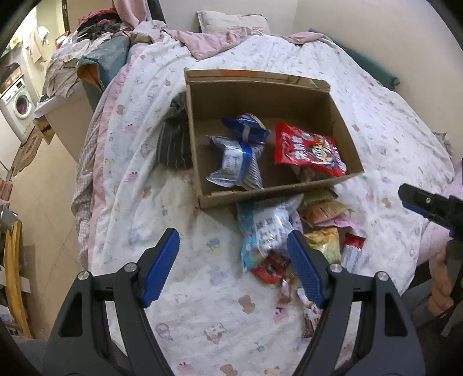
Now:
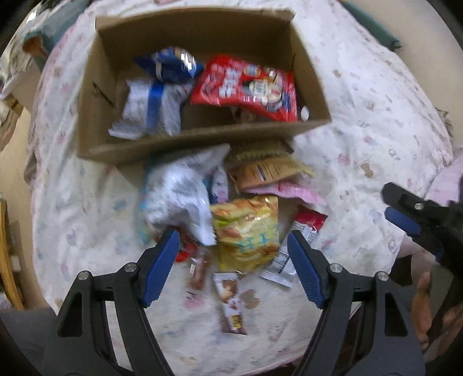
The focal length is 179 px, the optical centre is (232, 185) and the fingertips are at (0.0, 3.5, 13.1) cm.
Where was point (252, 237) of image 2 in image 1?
[328, 254]
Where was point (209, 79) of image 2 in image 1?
[284, 144]
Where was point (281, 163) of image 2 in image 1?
[334, 205]
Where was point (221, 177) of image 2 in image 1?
[297, 217]
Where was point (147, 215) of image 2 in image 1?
[261, 245]
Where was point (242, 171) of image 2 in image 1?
[310, 212]
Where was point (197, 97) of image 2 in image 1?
[281, 158]
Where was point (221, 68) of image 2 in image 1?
[289, 135]
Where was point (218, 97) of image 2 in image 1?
[296, 159]
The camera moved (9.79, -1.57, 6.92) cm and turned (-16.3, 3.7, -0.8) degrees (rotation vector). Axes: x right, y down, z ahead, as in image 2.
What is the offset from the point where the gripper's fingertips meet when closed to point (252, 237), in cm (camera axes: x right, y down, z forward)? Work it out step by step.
Same point in image 1: (328, 254)
Lens distortion: too large to triangulate
Depth by eye ≈ 16.5 cm
Right of the camera ≈ 1.9 cm
Down from the camera ≈ 5.0 cm
From the fingertips = (right, down, depth) - fingertips = (1.9, 5.0, 16.5) - (0.0, 3.5, 13.1) = (1.9, 1.5, 3.4) cm
If I closed now, would that point be between the fingertips? no
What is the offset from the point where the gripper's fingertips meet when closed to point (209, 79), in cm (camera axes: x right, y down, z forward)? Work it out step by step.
Same point in image 1: (284, 144)
Lens distortion: too large to triangulate
Depth by eye ≈ 18.5 cm
Right of the camera ≈ -2.8 cm
Down from the camera ≈ -12.7 cm
From the fingertips = (right, down, depth) - fingertips = (-2.8, -12.7, 18.5) - (0.0, 3.5, 13.1) = (-2.8, -16.2, 5.4) cm
If I closed now, would that point be between the fingertips? no
